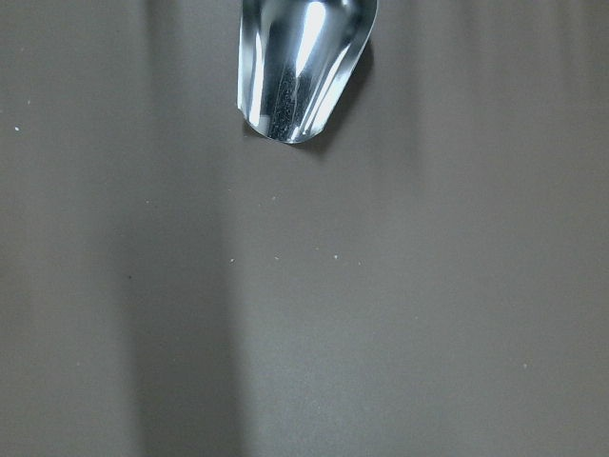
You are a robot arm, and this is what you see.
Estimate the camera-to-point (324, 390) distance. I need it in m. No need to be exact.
Around 0.36 m.
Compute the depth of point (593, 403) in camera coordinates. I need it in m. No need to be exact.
It's about 0.36 m away.
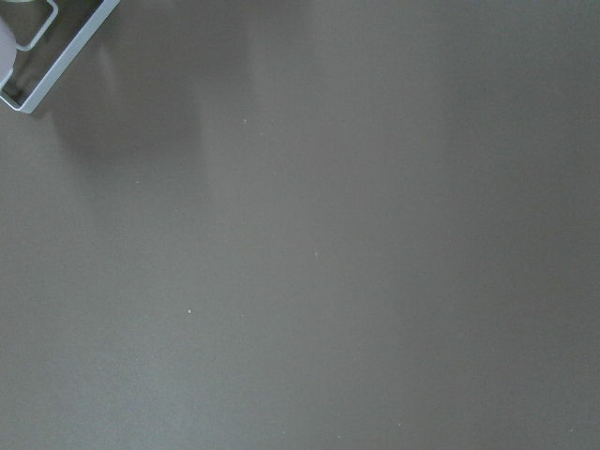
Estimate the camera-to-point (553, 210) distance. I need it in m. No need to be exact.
Around 0.35 m.
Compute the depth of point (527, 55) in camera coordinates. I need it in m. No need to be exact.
It's about 0.34 m away.
